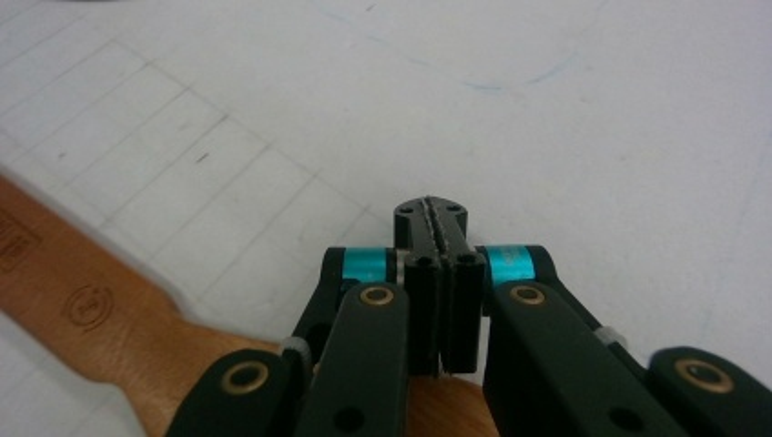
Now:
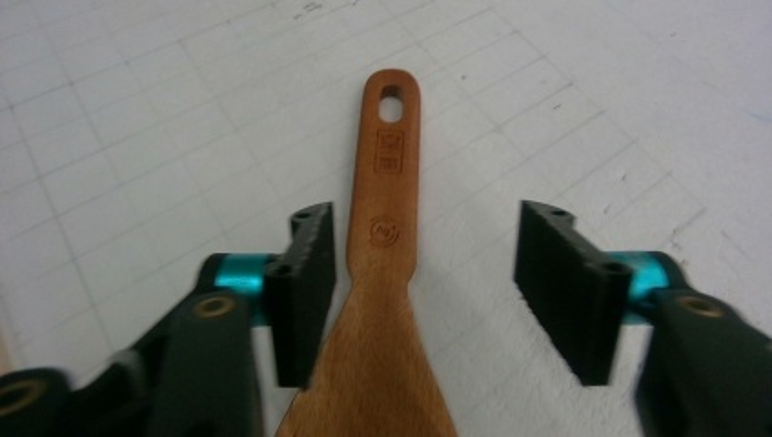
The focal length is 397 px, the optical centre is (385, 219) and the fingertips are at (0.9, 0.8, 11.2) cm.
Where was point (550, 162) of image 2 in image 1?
[187, 251]
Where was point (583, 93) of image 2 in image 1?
[243, 126]
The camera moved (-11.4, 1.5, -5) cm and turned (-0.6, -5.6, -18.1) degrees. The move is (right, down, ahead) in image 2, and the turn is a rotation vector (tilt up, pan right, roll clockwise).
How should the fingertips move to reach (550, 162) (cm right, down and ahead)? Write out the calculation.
Match in image 1: (187, 251)
Lens distortion: small
Without the rotation = (187, 251) rotated by (0.6, 5.6, 18.1) degrees = (233, 191)
Shift in x = 233 − 550 = -317 px
Pixels from centre = 233 − 385 = -152 px
Depth = (focal length × move right − pixels from centre × move ahead) / shift = (397 × (-11.4) − (-152) × (-5)) / (-317) = (-4525.8 − 760) / (-317) = -5285.8 / (-317) = 16.7 cm
Right of the camera = (x − centre x) × depth / focal length = (550 − 385) × 16.7 / 397 = 6.9 cm
Down from the camera = (y − centre y) × depth / focal length = (162 − 219) × 16.7 / 397 = -2.4 cm
From the fingertips = (right, down, depth) − fingertips = (6.9, -2.4, 16.7) − (0.9, 0.8, 11.2) = (6.0, -3.2, 5.5) cm
Between the fingers? no
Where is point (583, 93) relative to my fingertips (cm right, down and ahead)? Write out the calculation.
Match in image 1: (243, 126)
Lens distortion: small
Without the rotation = (243, 126) rotated by (0.6, 5.6, 18.1) degrees = (320, 91)
Shift in x = 320 − 583 = -263 px
Pixels from centre = 320 − 385 = -65 px
Depth = (focal length × move right − pixels from centre × move ahead) / shift = (397 × (-11.4) − (-65) × (-5)) / (-263) = (-4525.8 − 325) / (-263) = -4850.8 / (-263) = 18.4 cm
Right of the camera = (x − centre x) × depth / focal length = (583 − 385) × 18.4 / 397 = 9.2 cm
Down from the camera = (y − centre y) × depth / focal length = (93 − 219) × 18.4 / 397 = -5.8 cm
From the fingertips = (right, down, depth) − fingertips = (9.2, -5.8, 18.4) − (0.9, 0.8, 11.2) = (8.3, -6.6, 7.2) cm
Between the fingers? no
